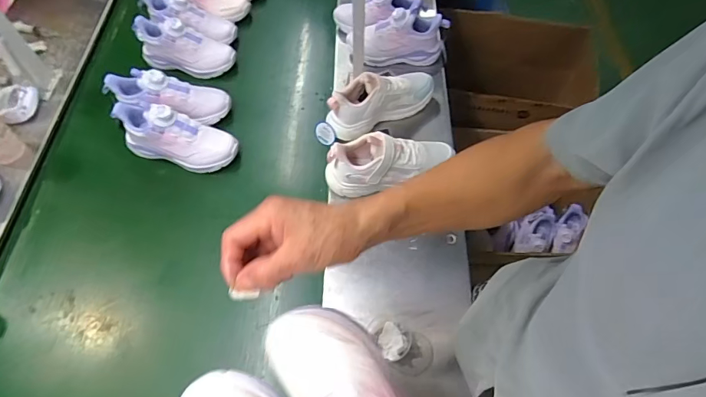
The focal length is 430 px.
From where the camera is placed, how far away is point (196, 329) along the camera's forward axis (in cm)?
73.0

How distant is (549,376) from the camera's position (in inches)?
13.01

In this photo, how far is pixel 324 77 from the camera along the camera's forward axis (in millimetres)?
1002

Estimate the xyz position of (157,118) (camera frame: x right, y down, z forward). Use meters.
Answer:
(-0.357, -0.147, 0.779)

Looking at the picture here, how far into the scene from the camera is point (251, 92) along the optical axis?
954 millimetres

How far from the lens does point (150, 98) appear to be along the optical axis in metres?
0.833

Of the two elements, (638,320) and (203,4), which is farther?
(203,4)

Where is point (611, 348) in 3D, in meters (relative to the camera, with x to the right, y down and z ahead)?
(0.167, 0.097, 0.275)

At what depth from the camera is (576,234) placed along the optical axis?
1157mm

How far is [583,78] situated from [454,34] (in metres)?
0.588

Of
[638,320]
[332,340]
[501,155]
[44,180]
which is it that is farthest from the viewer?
[44,180]

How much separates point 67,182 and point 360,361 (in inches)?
31.08

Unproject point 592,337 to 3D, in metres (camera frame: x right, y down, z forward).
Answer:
(0.166, 0.096, 0.294)

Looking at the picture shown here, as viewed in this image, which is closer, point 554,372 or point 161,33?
point 554,372

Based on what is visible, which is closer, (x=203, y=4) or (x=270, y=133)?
(x=270, y=133)

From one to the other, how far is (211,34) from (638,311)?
0.982m

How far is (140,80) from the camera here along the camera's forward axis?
0.831 meters

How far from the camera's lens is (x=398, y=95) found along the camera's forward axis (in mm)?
830

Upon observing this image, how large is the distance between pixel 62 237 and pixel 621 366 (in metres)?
0.863

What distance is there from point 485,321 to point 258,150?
54.5 cm

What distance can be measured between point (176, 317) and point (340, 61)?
680mm

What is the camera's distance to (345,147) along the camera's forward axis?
724mm

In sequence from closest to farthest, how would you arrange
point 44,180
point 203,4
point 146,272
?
point 146,272, point 44,180, point 203,4
